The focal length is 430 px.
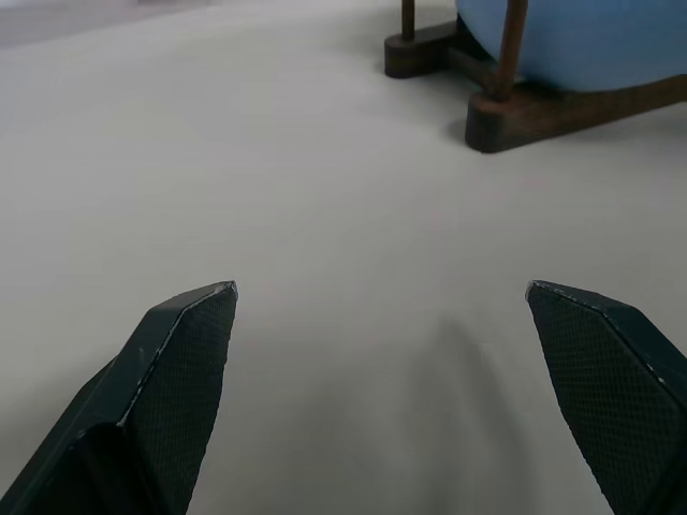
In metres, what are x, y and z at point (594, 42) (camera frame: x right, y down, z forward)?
(0.098, -0.085, 0.162)

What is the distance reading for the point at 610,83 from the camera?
7.00 inches

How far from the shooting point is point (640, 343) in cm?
6.6

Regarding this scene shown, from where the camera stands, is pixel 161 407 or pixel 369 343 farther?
pixel 369 343

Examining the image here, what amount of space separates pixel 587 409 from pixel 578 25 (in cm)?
15.0

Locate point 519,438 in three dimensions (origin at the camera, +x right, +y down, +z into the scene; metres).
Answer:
(0.042, 0.042, 0.099)

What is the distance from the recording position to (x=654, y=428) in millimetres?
60

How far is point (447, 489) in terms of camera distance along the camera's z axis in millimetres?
94

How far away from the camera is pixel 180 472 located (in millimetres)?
68

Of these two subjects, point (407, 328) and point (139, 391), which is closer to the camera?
point (139, 391)

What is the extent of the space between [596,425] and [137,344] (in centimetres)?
8.0

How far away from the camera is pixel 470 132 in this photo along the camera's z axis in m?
0.193

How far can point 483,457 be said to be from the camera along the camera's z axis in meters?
0.097

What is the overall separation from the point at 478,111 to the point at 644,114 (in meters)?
0.090

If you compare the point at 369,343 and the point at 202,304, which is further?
the point at 369,343

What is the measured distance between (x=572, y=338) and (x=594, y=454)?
0.069ft

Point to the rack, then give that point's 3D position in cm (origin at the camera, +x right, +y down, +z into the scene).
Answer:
(536, 107), at (8.4, -6.6, 18.1)

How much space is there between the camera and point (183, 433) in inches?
2.73
